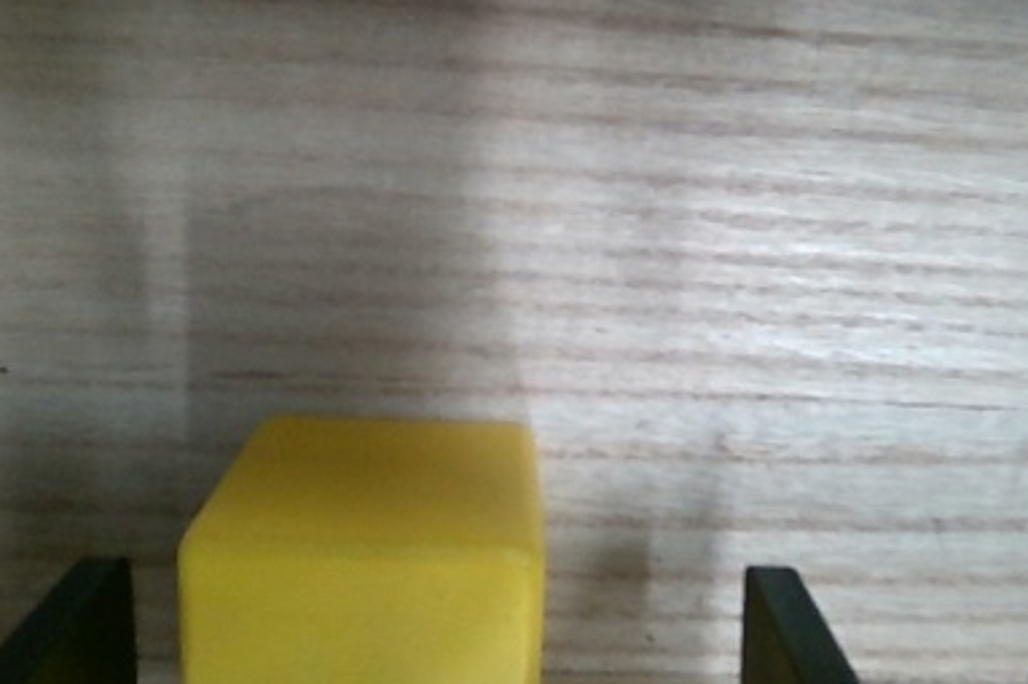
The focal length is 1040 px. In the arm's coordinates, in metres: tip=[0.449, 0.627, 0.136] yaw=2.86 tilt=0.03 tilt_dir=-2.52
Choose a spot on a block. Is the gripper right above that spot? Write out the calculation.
Block: at (363, 559)
Where the gripper would land: (448, 591)
Error right in the image ≈ -0.010 m
Error up in the image ≈ 0.016 m
Image right, in the arm's axes = (cos(yaw), sin(yaw)) = (cos(2.86), sin(2.86)) = (-0.961, 0.278)
Image up, in the arm's axes = (-sin(yaw), cos(yaw)) = (-0.278, -0.961)
Move = error right * image right + error up * image up = -0.010 * (-0.961, 0.278) + 0.016 * (-0.278, -0.961) = (0.005, -0.018) m
Target = tip + move = (0.449, 0.627) + (0.005, -0.018) = (0.454, 0.609) m
Distance to move = sqrt(0.005^2 + (-0.018)^2) = 0.019 m
Lined up (within 0.02 m)? 0.019 < 0.02, so yes
